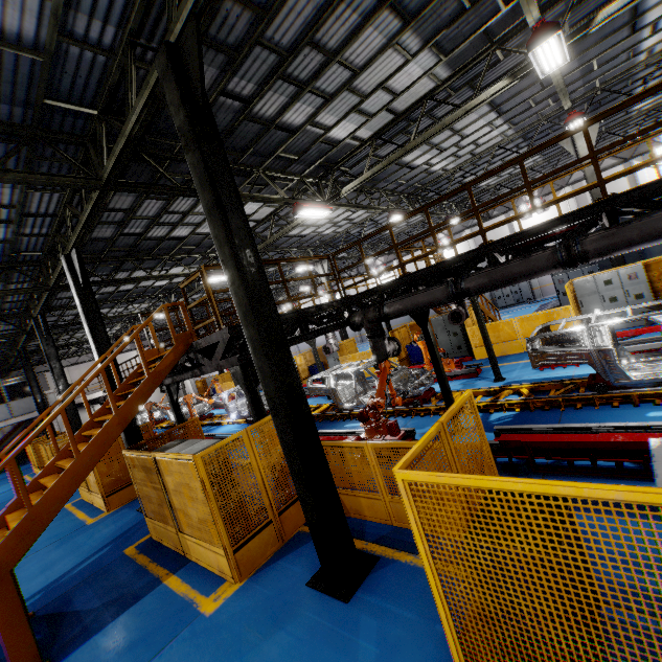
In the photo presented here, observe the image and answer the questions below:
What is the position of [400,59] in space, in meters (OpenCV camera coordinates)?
(1.67, -6.59, 8.08)

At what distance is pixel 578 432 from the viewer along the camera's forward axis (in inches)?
245

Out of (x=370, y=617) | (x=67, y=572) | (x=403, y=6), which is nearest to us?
(x=370, y=617)

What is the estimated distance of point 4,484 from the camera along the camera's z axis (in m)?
23.2

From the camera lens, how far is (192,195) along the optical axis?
8.91 m

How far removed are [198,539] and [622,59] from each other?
750 inches

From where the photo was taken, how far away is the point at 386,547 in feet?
17.3

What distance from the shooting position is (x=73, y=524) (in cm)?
1090

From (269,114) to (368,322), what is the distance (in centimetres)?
590

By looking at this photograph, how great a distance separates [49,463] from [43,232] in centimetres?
757

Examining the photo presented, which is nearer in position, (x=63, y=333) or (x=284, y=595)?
(x=284, y=595)

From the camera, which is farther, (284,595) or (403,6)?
(403,6)

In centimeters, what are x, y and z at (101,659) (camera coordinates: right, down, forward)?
(-334, 478, 490)

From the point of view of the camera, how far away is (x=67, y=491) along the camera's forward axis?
5.70 meters

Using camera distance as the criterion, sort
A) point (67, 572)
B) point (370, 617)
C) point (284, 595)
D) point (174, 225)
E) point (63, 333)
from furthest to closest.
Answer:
point (63, 333), point (174, 225), point (67, 572), point (284, 595), point (370, 617)

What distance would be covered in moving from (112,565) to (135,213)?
10099 millimetres

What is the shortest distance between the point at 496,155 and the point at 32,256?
20787 mm

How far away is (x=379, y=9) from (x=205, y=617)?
11.0m

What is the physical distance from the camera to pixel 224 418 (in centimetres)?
1996

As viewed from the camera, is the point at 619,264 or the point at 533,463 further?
the point at 619,264

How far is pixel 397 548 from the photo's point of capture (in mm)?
5169

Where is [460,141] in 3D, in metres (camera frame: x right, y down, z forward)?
(5.38, -7.85, 13.84)

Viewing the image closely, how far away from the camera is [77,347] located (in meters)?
33.4
